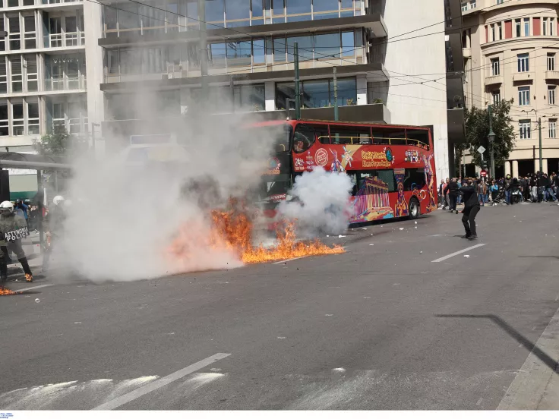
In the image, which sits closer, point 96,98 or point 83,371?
point 83,371

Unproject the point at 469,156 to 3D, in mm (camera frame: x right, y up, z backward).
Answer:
(22855, 6341, -75250)

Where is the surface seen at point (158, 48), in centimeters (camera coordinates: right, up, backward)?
(-279, 370, -1441)

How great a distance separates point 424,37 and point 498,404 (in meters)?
44.1

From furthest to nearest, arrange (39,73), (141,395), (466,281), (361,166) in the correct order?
1. (39,73)
2. (361,166)
3. (466,281)
4. (141,395)

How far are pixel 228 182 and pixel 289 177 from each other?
17.9ft

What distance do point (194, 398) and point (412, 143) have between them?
24181 millimetres

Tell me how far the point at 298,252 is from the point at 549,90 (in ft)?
198

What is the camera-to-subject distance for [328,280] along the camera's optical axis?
1098 cm

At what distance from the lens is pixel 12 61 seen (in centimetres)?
4894

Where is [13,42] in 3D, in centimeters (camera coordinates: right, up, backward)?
(-2088, 1313, -4912)

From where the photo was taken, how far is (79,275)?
13.6m

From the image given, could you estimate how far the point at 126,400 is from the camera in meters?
4.79

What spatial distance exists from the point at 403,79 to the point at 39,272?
116 ft

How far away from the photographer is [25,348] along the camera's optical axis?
6.80m

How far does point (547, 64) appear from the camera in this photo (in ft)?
218

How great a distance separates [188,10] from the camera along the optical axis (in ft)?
47.2

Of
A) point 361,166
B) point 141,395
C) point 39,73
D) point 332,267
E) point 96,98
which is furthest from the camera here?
point 39,73

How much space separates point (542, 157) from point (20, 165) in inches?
2400

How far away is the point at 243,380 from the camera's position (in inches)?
207

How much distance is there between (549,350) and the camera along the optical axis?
6.04 m

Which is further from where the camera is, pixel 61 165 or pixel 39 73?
pixel 39 73
